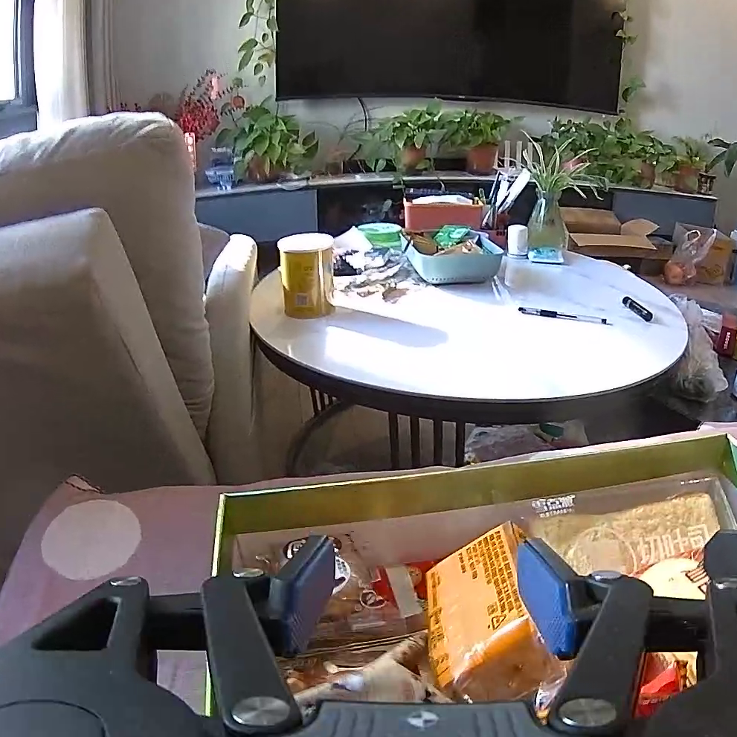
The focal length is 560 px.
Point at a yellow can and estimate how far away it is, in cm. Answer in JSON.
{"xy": [306, 275], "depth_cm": 82.4}
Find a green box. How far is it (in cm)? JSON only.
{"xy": [349, 498], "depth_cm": 25.1}
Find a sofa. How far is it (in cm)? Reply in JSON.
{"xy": [14, 309], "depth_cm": 29.3}
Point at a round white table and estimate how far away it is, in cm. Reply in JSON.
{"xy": [468, 361], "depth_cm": 73.7}
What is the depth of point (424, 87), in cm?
211.0
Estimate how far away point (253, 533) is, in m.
0.246
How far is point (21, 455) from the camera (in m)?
0.421
